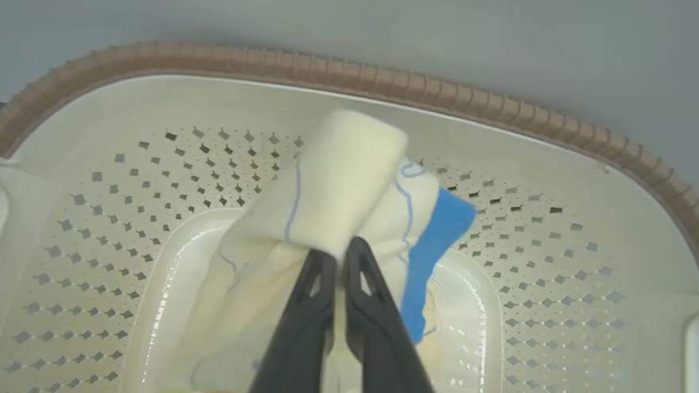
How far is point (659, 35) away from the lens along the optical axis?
0.116 meters

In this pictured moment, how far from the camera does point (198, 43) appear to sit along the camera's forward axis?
154mm

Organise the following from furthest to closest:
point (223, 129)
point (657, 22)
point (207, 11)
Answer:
point (223, 129) → point (207, 11) → point (657, 22)

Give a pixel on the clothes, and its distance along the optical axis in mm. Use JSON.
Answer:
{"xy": [343, 185], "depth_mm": 103}

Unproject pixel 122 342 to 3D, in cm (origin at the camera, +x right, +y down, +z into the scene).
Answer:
(-14.3, 9.3, 23.5)

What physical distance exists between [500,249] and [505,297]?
0.031 meters

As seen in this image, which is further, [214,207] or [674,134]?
[214,207]

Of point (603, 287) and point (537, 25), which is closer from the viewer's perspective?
point (537, 25)

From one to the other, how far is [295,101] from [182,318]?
17.2 centimetres

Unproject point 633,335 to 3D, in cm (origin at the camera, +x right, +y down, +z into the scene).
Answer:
(12.1, 6.0, 16.2)

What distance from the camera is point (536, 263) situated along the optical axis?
0.682 feet

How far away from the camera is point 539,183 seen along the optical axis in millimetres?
182

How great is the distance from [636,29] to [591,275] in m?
0.113

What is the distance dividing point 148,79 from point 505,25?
0.142 meters

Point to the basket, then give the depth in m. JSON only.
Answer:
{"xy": [343, 77], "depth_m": 0.163}

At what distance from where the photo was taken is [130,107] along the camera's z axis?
17.3 cm

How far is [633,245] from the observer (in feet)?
0.527

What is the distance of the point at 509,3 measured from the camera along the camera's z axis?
0.116 m

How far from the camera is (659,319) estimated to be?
0.503ft
